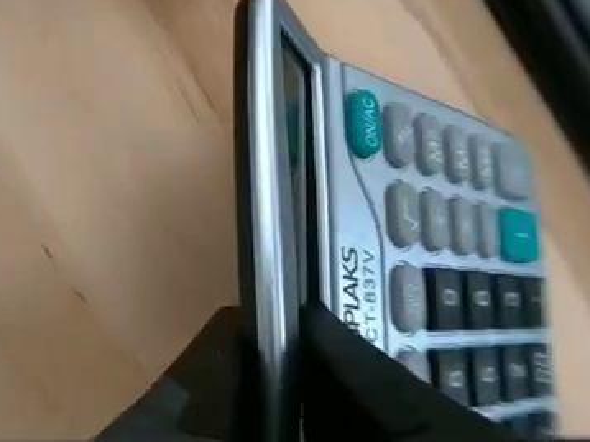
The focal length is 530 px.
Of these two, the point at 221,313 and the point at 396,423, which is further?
the point at 221,313

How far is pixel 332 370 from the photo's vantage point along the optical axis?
0.251 ft

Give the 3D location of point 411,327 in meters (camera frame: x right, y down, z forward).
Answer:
(0.025, 0.024, 0.121)

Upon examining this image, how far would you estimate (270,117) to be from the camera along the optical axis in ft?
0.292

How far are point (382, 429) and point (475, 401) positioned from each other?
8.4 centimetres

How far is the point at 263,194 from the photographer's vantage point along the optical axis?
3.36 inches

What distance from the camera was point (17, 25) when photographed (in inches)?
5.48

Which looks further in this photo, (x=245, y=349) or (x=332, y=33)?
(x=332, y=33)

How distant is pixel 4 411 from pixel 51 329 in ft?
0.075

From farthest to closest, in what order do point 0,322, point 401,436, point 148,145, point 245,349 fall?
point 148,145
point 0,322
point 245,349
point 401,436

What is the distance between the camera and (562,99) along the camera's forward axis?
223mm

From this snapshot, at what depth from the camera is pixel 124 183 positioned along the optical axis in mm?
145

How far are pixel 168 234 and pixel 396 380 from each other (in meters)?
0.091

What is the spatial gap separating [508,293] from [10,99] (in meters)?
0.144

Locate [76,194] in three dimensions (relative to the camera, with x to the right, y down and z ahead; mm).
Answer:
(-59, -7, 139)

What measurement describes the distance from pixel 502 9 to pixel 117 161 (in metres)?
0.160

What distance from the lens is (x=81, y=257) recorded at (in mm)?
137

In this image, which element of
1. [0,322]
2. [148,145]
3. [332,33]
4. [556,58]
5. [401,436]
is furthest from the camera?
[556,58]

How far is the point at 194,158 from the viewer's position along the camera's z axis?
15.5 cm

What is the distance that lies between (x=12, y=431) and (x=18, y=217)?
2.14 inches

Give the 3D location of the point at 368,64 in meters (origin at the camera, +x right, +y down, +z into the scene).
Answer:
(0.024, -0.052, 0.186)

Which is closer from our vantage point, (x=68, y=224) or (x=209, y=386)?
(x=209, y=386)

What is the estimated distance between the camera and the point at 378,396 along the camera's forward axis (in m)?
0.069
